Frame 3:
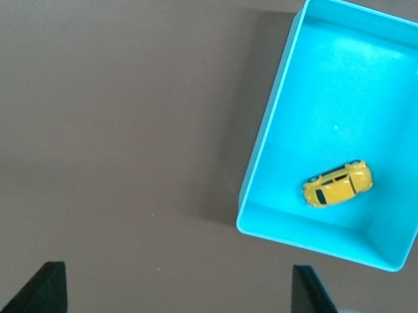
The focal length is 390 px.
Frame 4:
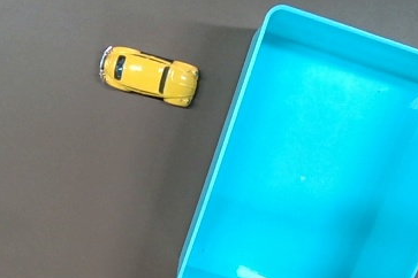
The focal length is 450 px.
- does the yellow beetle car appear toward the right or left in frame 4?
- Left.
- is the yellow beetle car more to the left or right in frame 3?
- Right.
